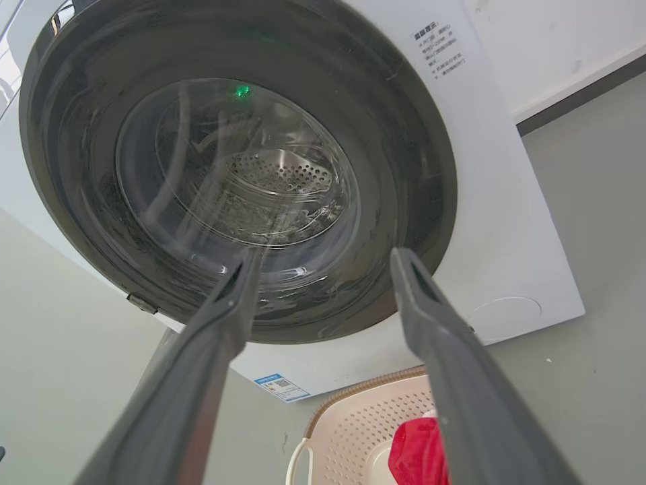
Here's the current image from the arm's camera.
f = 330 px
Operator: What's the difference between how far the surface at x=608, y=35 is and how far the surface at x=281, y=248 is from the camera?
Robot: About 23.7 cm
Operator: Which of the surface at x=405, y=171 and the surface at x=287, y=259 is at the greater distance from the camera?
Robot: The surface at x=287, y=259
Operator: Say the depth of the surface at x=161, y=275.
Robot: About 49.3 cm
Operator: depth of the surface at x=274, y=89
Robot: About 31.0 cm
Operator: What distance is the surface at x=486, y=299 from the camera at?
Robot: About 50.9 cm
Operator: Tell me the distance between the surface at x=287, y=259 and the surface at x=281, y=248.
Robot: About 2.0 cm
